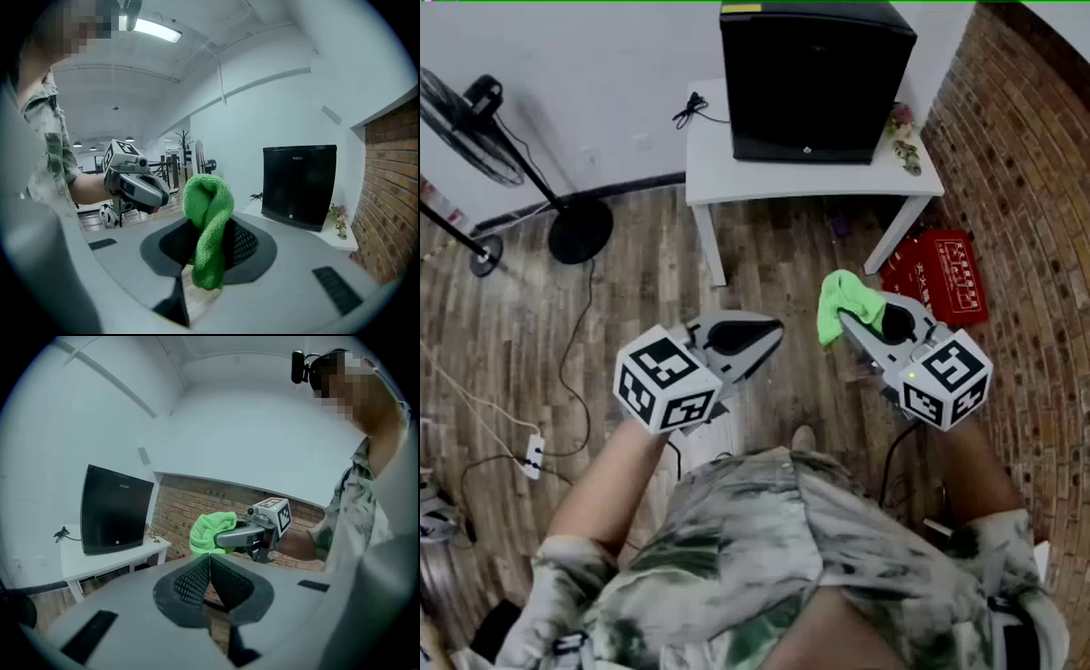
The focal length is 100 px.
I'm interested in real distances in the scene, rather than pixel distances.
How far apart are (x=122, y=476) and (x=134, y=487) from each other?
10.2cm

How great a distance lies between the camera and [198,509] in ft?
3.29

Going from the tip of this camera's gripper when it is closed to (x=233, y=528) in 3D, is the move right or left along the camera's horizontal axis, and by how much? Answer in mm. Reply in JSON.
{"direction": "right", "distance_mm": 40}

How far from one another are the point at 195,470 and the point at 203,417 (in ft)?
2.18

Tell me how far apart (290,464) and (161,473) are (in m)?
1.32

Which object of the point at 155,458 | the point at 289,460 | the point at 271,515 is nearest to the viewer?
the point at 271,515

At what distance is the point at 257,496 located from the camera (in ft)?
2.77

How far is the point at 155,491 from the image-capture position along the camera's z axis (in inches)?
44.95

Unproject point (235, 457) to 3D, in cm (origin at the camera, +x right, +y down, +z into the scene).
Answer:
(22.6, -40.7, 79.0)

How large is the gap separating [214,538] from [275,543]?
142 millimetres

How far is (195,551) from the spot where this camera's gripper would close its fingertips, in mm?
82

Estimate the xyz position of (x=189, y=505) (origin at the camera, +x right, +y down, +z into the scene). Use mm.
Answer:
(-208, 8, 1032)

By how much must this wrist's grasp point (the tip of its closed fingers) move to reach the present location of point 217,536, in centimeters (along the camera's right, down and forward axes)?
(0.6, 0.4, 6.1)

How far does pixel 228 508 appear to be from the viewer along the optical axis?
3.014ft

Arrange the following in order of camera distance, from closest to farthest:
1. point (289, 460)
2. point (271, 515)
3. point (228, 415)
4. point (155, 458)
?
point (271, 515) < point (289, 460) < point (228, 415) < point (155, 458)

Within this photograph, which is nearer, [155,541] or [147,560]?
[155,541]

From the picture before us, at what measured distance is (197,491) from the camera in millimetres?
1009

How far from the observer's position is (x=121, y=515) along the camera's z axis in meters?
0.46

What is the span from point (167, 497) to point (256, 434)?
45.40 inches

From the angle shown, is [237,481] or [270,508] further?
[237,481]

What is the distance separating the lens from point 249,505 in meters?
0.86

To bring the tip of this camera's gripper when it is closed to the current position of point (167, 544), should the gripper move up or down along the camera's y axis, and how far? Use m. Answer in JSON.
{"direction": "down", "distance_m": 0.315}

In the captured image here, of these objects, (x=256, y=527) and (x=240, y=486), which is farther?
(x=240, y=486)

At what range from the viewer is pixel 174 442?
98.6 centimetres

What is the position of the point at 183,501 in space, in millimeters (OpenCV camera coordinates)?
(-277, -35, 1053)

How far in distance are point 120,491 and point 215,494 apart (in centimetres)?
76.2

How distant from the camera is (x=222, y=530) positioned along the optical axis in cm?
18.5
